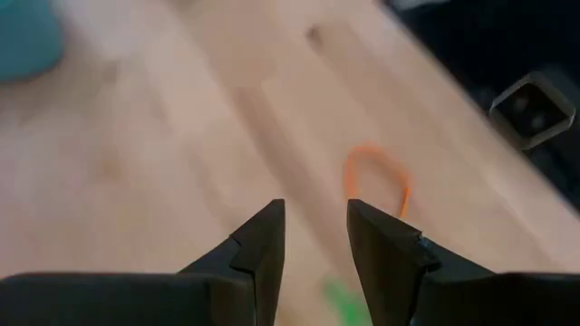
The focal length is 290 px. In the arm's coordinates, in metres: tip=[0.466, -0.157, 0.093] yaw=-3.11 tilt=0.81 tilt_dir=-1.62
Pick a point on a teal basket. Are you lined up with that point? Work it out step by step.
Teal basket: pixel (31, 33)
Where the gripper would land if it went straight down: (296, 257)
Error right in the picture ≈ -0.193 m
Error up in the picture ≈ 0.146 m
Picture right, in the arm's axes = (cos(yaw), sin(yaw)) = (cos(-3.11), sin(-3.11)) = (-1.000, -0.032)
Picture up, in the arm's axes = (-sin(yaw), cos(yaw)) = (0.032, -1.000)
Move = error right × picture right + error up × picture up = -0.193 × (-1.000, -0.032) + 0.146 × (0.032, -1.000) = (0.198, -0.140) m
New position = tip + move = (0.466, -0.157) + (0.198, -0.140) = (0.664, -0.297) m
Length of the move = √(0.198² + (-0.140)²) = 0.242 m
Lined up (within 0.02 m)? 0.242 ≥ 0.02, so no
